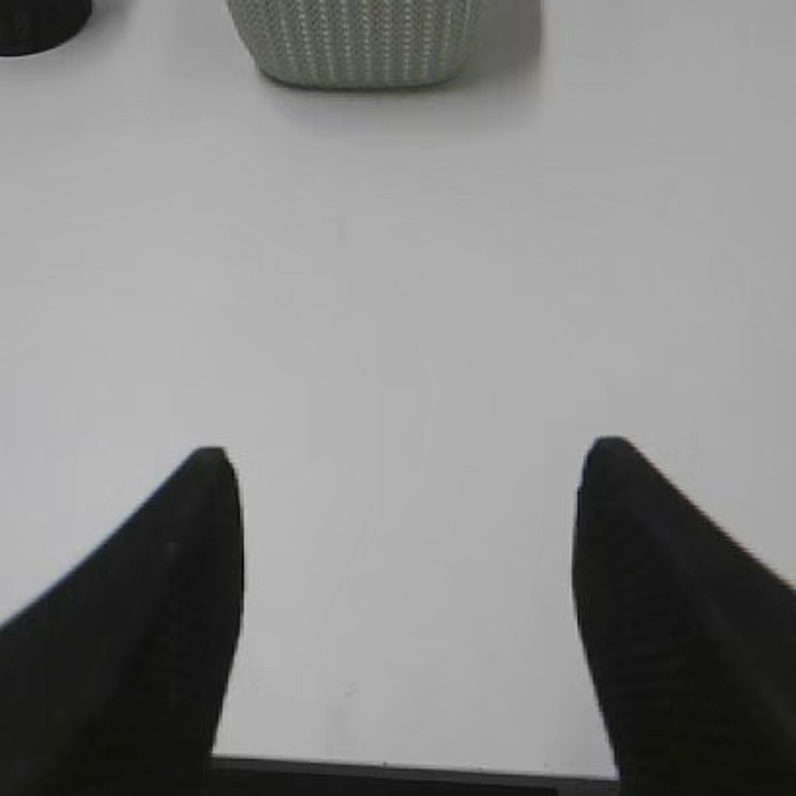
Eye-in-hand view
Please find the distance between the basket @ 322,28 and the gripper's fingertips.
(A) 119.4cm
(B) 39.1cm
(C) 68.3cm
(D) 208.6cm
(B) 39.1cm
